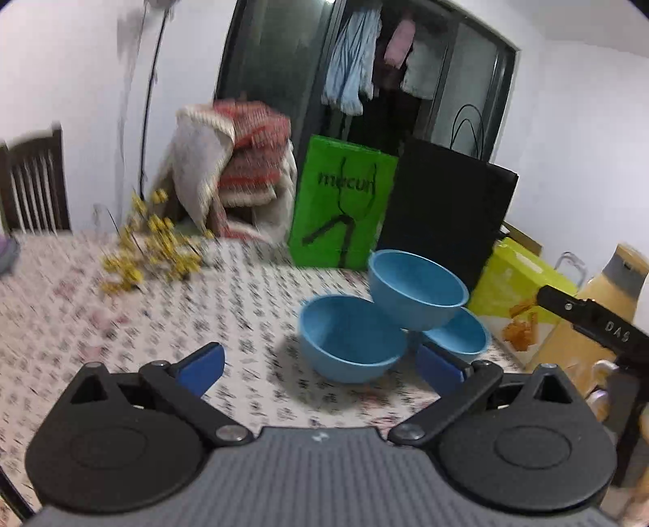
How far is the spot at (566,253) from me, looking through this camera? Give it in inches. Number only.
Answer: 80.2
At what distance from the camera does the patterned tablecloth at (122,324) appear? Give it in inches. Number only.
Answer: 15.3
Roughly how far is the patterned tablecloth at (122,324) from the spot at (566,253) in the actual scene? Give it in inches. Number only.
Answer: 116.8
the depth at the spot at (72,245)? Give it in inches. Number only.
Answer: 20.5
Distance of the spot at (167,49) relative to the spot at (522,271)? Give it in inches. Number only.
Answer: 75.0
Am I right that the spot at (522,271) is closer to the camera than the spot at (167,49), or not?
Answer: Yes
